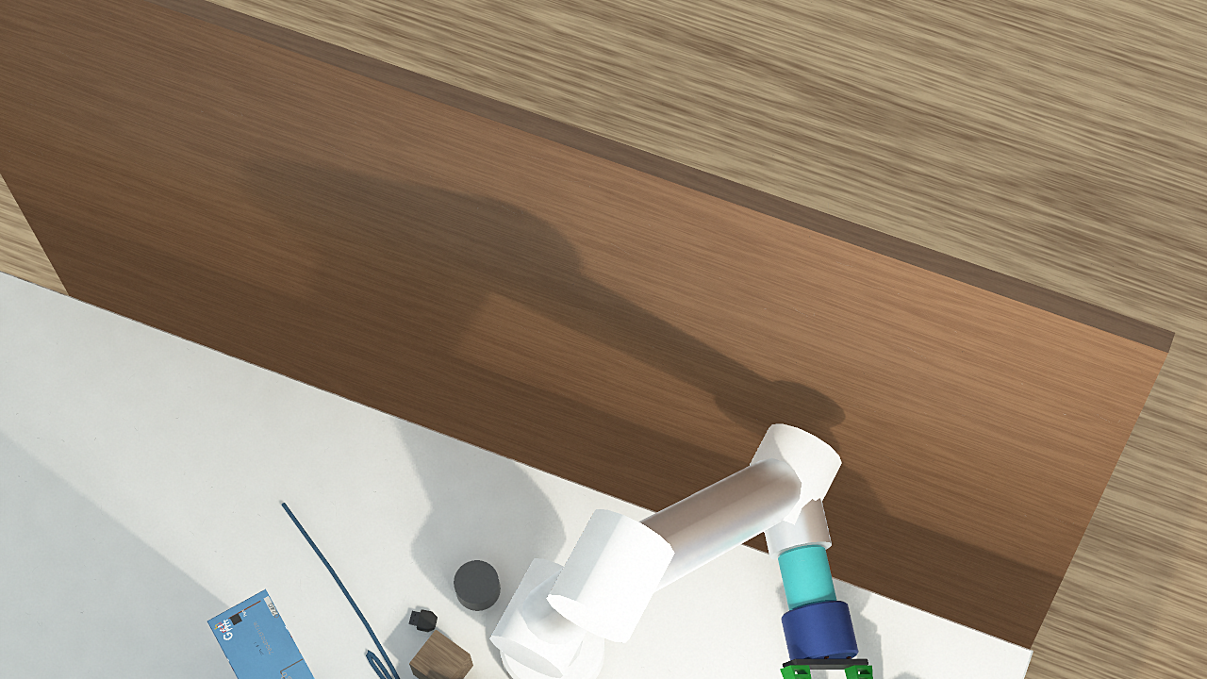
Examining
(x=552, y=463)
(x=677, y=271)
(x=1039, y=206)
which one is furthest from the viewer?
(x=1039, y=206)

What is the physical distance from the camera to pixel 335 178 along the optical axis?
252.2cm

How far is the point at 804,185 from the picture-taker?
11.590 feet

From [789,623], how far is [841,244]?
42.3cm

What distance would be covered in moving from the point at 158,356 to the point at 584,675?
0.583 meters

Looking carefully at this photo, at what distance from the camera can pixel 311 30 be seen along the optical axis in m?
3.651

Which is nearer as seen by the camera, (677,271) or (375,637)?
(677,271)

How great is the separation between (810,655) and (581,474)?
71.4cm

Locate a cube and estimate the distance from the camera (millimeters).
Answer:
[440,659], 2516 millimeters

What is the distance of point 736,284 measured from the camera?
7.782ft

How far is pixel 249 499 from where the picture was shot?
103.65 inches

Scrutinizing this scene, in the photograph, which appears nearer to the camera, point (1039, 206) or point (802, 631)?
point (802, 631)

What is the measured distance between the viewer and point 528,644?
7.877 feet

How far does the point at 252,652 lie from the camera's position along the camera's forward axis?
7.517ft

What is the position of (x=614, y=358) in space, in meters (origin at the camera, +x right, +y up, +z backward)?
(0.011, -0.020, -2.674)

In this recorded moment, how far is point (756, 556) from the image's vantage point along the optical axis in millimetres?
2592

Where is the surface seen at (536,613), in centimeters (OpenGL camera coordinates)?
(-6.3, -25.6, -236.2)

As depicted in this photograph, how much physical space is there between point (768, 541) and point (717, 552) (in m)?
0.163
